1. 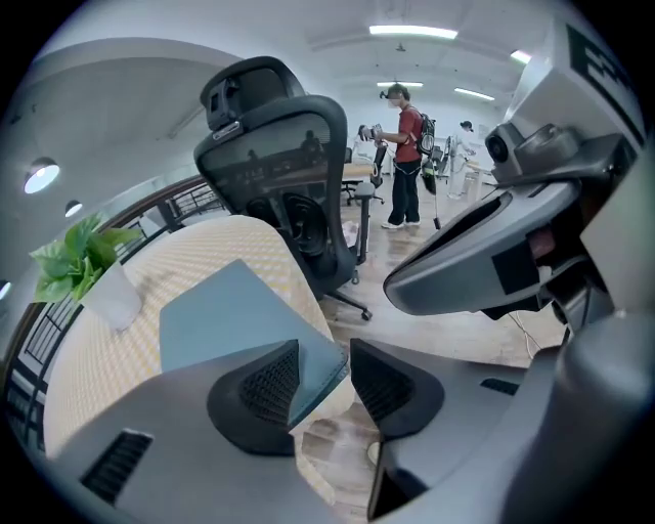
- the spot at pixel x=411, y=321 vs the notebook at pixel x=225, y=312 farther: The spot at pixel x=411, y=321
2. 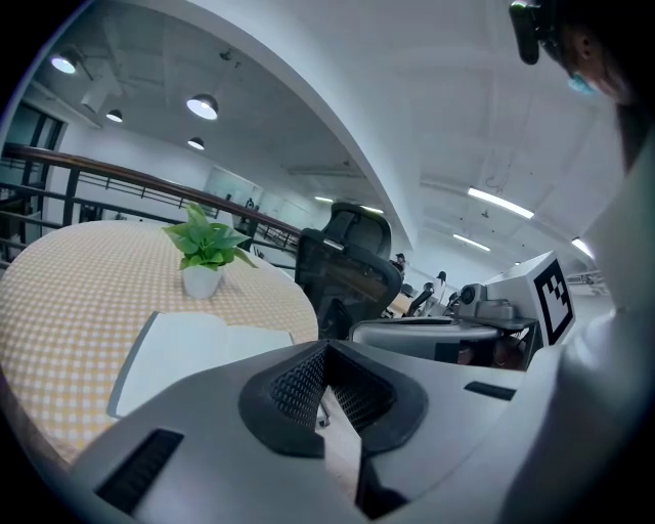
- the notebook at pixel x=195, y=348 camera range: 19.6 centimeters
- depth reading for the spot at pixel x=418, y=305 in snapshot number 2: 237.8 centimeters
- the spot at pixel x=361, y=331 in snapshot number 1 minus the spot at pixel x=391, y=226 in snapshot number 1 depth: -97.6 centimeters
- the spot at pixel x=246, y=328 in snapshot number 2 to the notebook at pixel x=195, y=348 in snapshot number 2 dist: 11.1 centimeters
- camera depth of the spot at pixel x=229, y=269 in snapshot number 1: 21.0 centimeters
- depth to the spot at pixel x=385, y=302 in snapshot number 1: 103.2 centimeters
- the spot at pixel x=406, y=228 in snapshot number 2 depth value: 377.9 centimeters
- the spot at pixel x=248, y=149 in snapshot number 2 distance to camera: 385.2 centimeters
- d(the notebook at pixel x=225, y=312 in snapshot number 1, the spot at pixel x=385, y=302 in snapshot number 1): 105.1 centimeters
